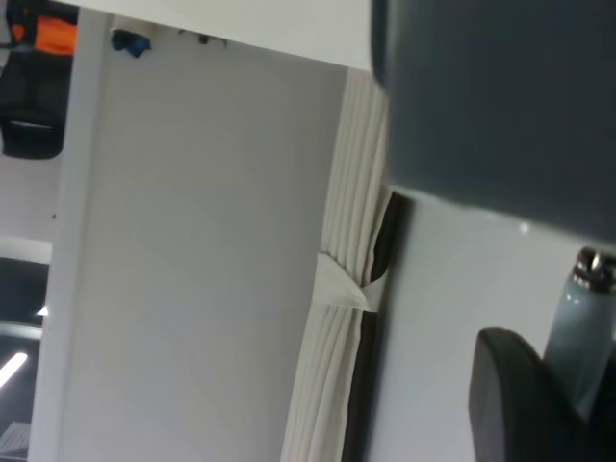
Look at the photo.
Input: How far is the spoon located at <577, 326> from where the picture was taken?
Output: approximately 105 mm
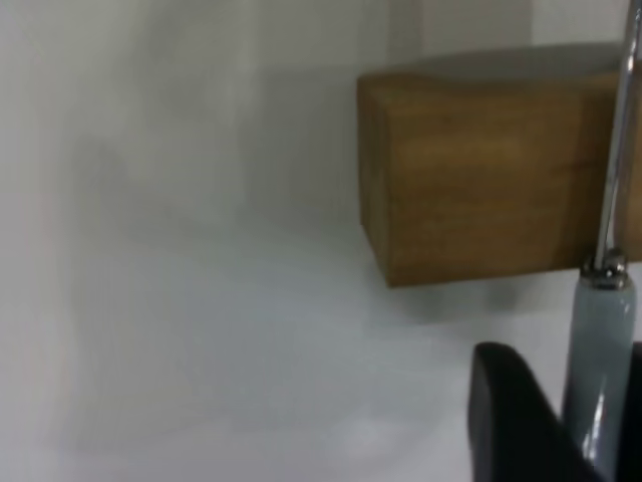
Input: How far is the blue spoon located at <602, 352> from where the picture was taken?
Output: approximately 113 mm
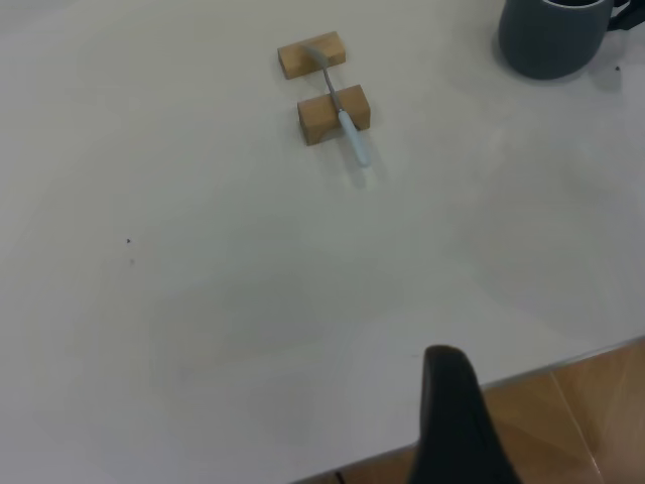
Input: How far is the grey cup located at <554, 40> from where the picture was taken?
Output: approximately 521 mm
